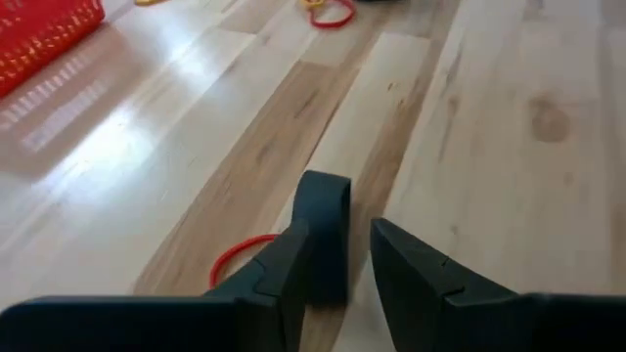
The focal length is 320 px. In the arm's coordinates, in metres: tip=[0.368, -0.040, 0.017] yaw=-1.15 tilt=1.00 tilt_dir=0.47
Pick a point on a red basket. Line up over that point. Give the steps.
Red basket: pixel (44, 24)
Spot straight below the gripper: (344, 242)
Error right in the image ≈ -0.206 m
Error up in the image ≈ 0.173 m
Image right, in the arm's axes = (cos(yaw), sin(yaw)) = (cos(-1.15), sin(-1.15)) = (0.408, -0.913)
Image up, in the arm's axes = (-sin(yaw), cos(yaw)) = (0.913, 0.408)
Move = error right * image right + error up * image up = -0.206 * (0.408, -0.913) + 0.173 * (0.913, 0.408) = (0.074, 0.259) m
Goal = tip + move = (0.368, -0.040) + (0.074, 0.259) = (0.442, 0.219) m
Distance to move = sqrt(0.074^2 + 0.259^2) = 0.269 m
Lined up already (within 0.02 m)? 0.269 >= 0.02, so no
